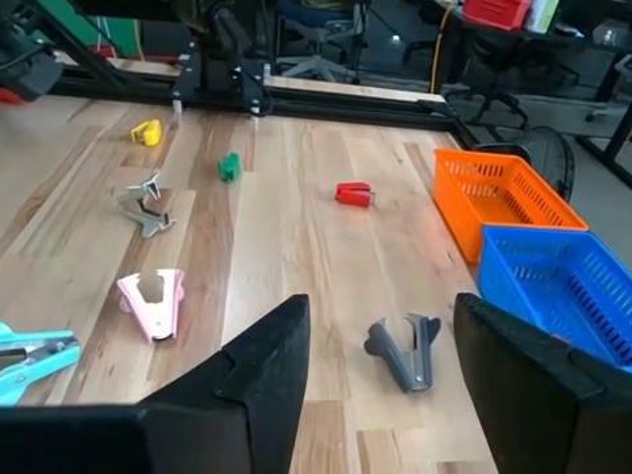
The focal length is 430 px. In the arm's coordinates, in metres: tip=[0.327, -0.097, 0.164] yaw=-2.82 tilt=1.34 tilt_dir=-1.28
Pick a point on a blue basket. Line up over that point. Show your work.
Blue basket: pixel (552, 277)
Spot straight below the gripper: below the image
Error right in the image ≈ 0.210 m
Error up in the image ≈ 0.241 m
Image right, in the arm's axes = (cos(yaw), sin(yaw)) = (cos(-2.82), sin(-2.82)) = (-0.949, -0.316)
Image up, in the arm's axes = (-sin(yaw), cos(yaw)) = (0.316, -0.949)
Move = error right × image right + error up × image up = 0.210 × (-0.949, -0.316) + 0.241 × (0.316, -0.949) = (-0.123, -0.295) m
Target = tip + move = (0.327, -0.097) + (-0.123, -0.295) = (0.204, -0.392) m
Distance to move = √((-0.123)² + (-0.295)²) = 0.320 m
Lined up before the move (within 0.02 m)? 0.320 ≥ 0.02, so no
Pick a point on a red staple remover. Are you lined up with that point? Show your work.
Red staple remover: pixel (356, 195)
Spot straight below the gripper: below the image
Error right in the image ≈ 0.017 m
Error up in the image ≈ 0.337 m
Image right, in the arm's axes = (cos(yaw), sin(yaw)) = (cos(-2.82), sin(-2.82)) = (-0.949, -0.316)
Image up, in the arm's axes = (-sin(yaw), cos(yaw)) = (0.316, -0.949)
Move = error right × image right + error up × image up = 0.017 × (-0.949, -0.316) + 0.337 × (0.316, -0.949) = (0.090, -0.325) m
Target = tip + move = (0.327, -0.097) + (0.090, -0.325) = (0.417, -0.422) m
Distance to move = √(0.090² + (-0.325)²) = 0.337 m
Lined up (within 0.02 m)? 0.337 ≥ 0.02, so no
